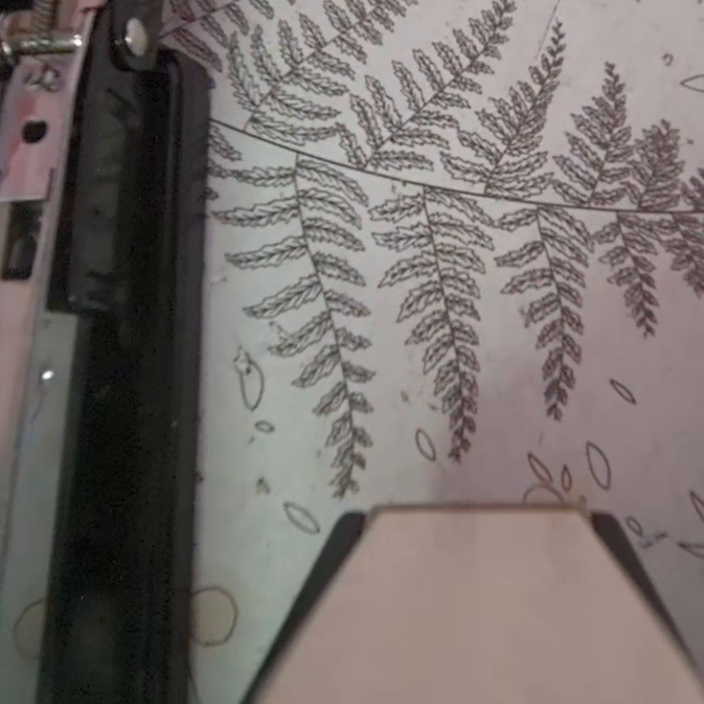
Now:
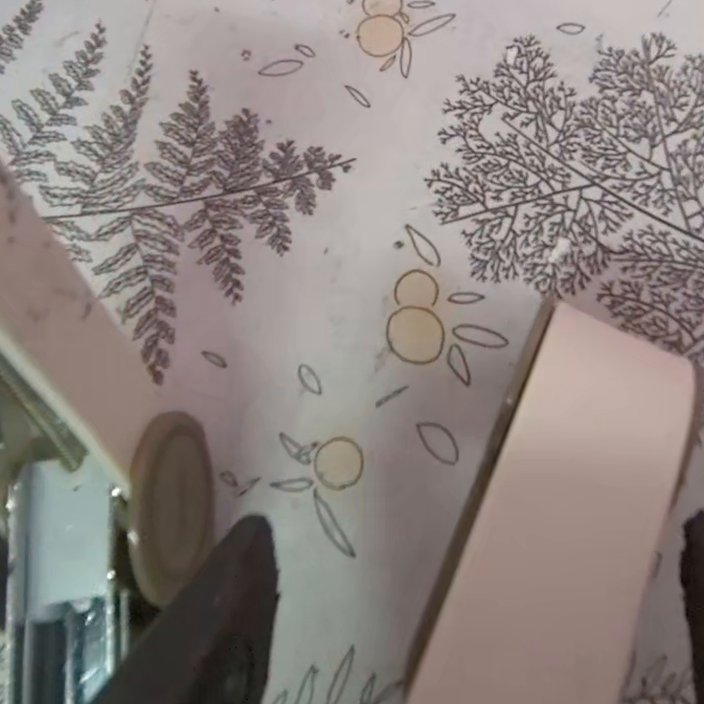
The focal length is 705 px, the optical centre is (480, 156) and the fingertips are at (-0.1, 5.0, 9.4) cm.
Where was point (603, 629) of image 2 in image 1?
out of view
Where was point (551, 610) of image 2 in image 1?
out of view
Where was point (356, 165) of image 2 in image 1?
out of view
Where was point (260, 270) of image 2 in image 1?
[676, 306]
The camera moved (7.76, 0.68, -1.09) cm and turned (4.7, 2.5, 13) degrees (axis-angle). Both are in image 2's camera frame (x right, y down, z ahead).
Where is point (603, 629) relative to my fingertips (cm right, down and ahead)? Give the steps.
In image 1: out of view, so can't triangulate
Depth ≈ 8.3 cm
Right of the camera ≈ 1.4 cm
Down from the camera ≈ 5.2 cm
From the fingertips = (right, down, depth) - fingertips = (1.4, 5.2, 8.3) - (-0.1, 5.0, 9.4) = (1.5, 0.2, -1.1) cm
Is that point where the fingertips would close? yes
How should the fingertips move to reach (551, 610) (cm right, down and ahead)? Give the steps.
In image 1: out of view, so can't triangulate
Depth ≈ 8.3 cm
Right of the camera ≈ 0.8 cm
Down from the camera ≈ 5.0 cm
From the fingertips = (right, down, depth) - fingertips = (0.8, 5.0, 8.3) - (-0.1, 5.0, 9.4) = (0.9, 0.0, -1.1) cm
Is that point where the fingertips would close? yes
